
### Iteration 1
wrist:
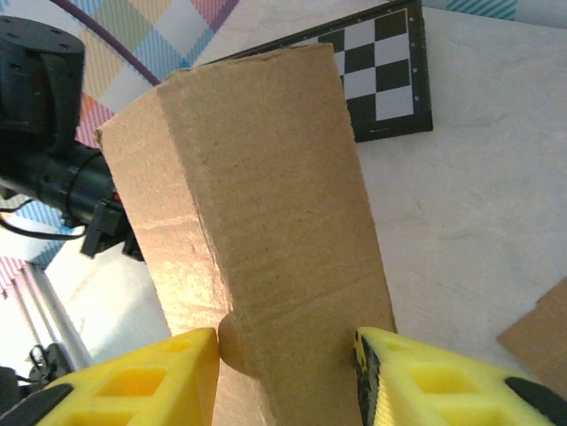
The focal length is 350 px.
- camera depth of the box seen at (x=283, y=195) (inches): 3.4

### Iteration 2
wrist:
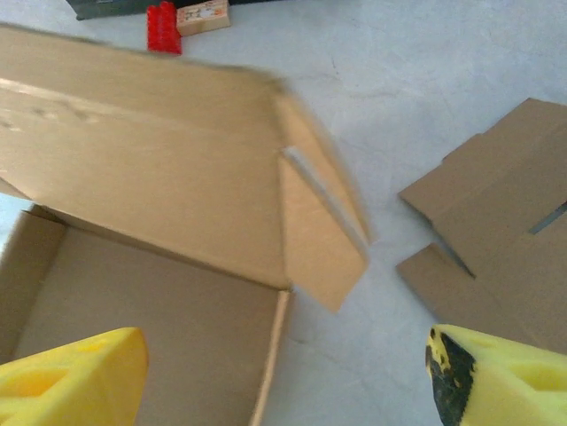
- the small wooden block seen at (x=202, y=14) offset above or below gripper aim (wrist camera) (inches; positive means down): -4.0
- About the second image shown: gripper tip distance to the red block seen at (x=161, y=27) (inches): 15.3
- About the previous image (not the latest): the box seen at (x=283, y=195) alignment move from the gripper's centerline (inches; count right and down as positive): 0.0, -1.5
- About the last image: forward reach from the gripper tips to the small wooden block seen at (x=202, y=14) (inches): 14.5
